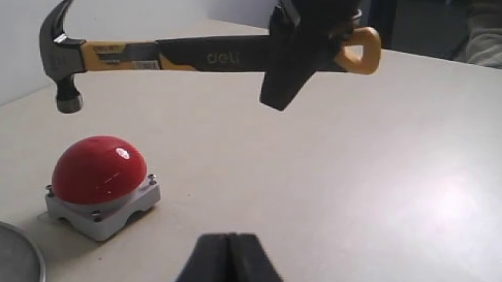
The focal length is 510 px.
If the screen darkens row by row starting at the top, which of the handle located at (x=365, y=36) or the red button located at (x=100, y=168) goes dark first?
[A] the red button
[B] the handle
B
Would a gripper starting at the left edge of the image have less or more risk of hitting the handle than one at the right edge?
[A] more
[B] less
B
After a horizontal flip of the picture, would the handle sit further to the left or right than the red button located at (x=100, y=168)?
[A] right
[B] left
B
